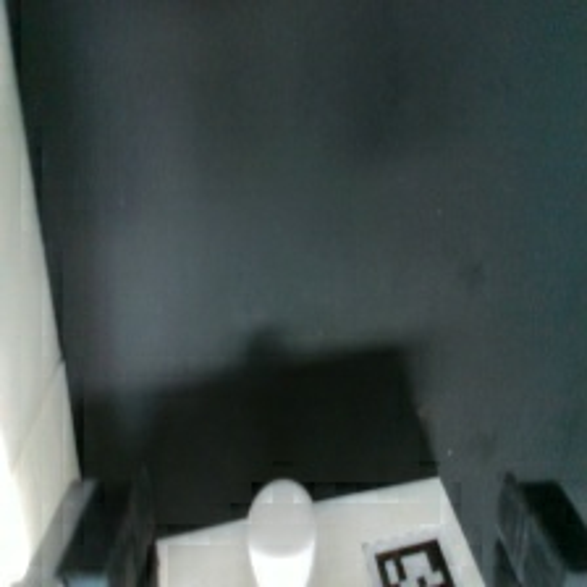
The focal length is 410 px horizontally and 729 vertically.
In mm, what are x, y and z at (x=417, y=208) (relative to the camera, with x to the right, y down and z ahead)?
(35, -13, 119)

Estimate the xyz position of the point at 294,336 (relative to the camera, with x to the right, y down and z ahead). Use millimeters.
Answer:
(-1, 8, 123)

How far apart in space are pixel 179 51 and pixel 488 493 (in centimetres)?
13.0

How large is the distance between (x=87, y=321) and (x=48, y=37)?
4.1 cm

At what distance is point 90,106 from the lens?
0.10m

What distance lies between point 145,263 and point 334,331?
0.06 meters

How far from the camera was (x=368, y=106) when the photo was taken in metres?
0.11

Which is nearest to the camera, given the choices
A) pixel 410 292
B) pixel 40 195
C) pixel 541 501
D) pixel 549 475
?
pixel 541 501

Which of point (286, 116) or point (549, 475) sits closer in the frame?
point (286, 116)

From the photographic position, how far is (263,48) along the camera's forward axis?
104 mm

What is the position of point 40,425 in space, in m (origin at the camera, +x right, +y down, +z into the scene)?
(-0.062, 0.019, 0.101)

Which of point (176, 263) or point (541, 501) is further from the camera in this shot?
point (176, 263)

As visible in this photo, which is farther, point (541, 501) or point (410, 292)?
point (410, 292)

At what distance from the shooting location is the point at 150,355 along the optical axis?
0.386 ft

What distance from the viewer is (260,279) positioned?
11.7 cm

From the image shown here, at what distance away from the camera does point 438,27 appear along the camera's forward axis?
0.11m

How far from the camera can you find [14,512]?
0.09 metres

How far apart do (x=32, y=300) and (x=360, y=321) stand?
86 mm

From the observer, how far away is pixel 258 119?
107mm

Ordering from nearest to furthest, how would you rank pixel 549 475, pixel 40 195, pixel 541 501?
pixel 541 501 < pixel 40 195 < pixel 549 475

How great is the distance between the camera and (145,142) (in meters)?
0.10

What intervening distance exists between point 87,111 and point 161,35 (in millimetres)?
21
